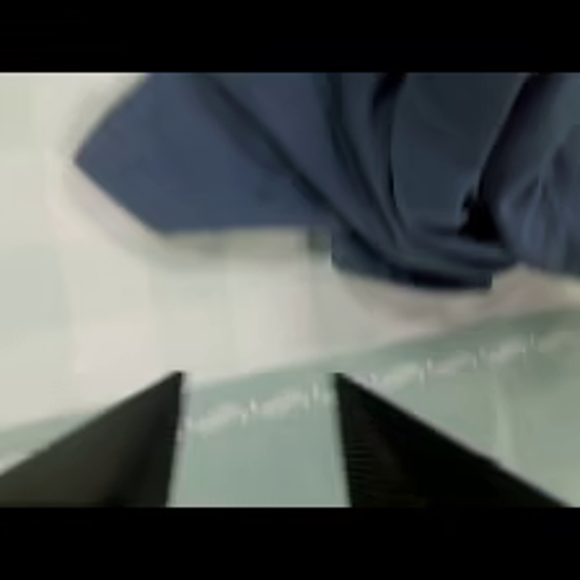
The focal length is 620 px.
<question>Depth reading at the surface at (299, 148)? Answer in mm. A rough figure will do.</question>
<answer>309 millimeters</answer>
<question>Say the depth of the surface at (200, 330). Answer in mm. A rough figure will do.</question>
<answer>317 millimeters</answer>
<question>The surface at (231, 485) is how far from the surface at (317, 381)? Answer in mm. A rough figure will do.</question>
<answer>71 millimeters</answer>
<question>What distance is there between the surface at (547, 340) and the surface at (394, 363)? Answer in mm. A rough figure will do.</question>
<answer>103 millimeters</answer>
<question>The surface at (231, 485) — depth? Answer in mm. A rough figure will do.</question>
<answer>329 millimeters</answer>
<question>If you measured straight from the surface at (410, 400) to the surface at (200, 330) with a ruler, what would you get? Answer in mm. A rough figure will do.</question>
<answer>129 millimeters</answer>
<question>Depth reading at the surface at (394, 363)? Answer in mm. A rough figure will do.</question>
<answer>351 millimeters</answer>
